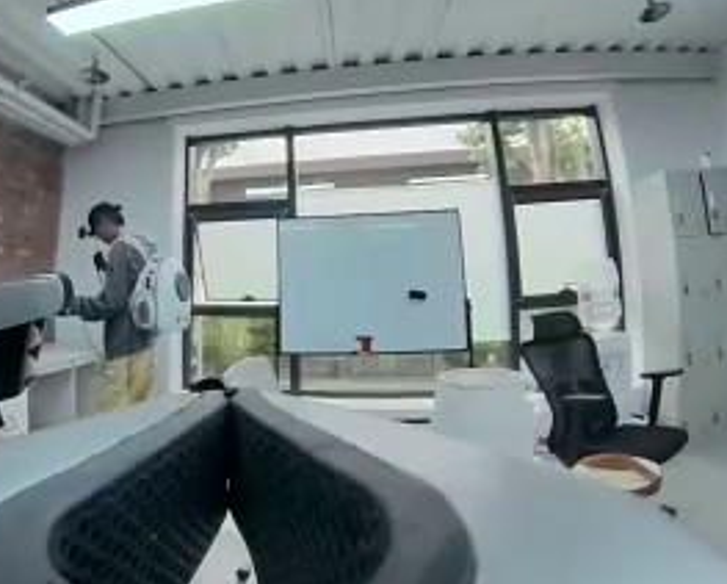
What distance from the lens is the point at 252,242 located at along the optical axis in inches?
133.88

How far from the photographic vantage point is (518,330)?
11.189 ft

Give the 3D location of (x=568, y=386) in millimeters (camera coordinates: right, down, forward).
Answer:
(1124, 531, 2386)

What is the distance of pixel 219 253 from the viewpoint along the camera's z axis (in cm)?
339.4

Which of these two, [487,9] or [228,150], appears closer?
[487,9]

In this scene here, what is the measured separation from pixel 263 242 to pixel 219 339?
0.907m

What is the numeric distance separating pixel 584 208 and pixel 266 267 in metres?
2.668

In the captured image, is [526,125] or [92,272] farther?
[526,125]

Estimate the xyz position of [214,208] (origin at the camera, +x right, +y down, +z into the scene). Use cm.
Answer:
(-124.2, -68.1, 333.3)

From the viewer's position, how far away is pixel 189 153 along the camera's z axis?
3287mm

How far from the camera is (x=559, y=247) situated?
3457 mm

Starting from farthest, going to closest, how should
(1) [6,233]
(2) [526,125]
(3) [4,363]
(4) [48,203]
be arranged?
(2) [526,125] > (4) [48,203] > (1) [6,233] > (3) [4,363]

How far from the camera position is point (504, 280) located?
3.408 m

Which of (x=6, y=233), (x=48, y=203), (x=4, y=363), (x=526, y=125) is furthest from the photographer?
(x=526, y=125)

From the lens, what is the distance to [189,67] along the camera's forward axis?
2.633 m

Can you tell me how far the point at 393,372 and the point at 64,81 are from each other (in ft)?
11.630

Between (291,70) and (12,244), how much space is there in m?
2.619

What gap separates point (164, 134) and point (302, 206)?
1.341m

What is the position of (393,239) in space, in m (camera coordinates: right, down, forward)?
(0.200, -0.332, 2.763)

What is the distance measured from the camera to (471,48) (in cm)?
286.9

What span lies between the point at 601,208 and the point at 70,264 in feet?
14.810

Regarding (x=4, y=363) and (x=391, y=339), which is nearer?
(x=4, y=363)

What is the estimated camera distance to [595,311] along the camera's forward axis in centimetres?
283.0
